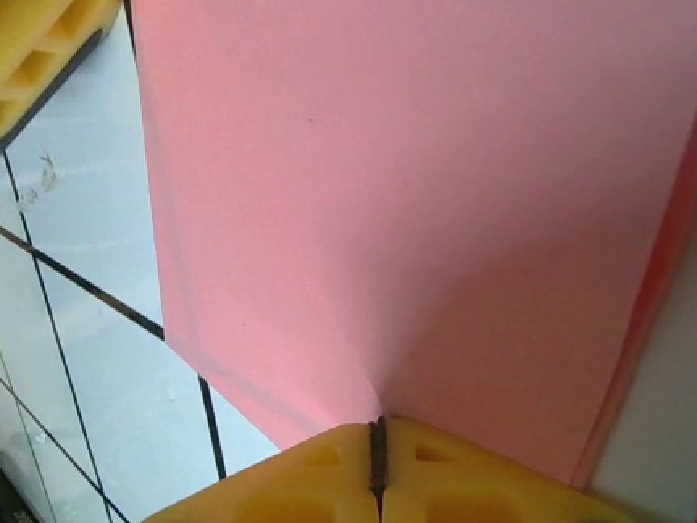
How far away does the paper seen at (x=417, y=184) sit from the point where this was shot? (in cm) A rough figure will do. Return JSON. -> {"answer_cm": 7}
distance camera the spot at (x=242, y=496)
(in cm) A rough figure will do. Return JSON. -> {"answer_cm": 7}
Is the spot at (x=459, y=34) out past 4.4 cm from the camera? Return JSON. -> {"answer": true}
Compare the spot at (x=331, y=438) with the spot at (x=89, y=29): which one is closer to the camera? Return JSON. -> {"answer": "spot at (x=331, y=438)"}
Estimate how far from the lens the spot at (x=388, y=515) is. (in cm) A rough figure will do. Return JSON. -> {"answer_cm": 7}
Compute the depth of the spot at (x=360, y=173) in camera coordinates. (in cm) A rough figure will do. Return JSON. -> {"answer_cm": 8}
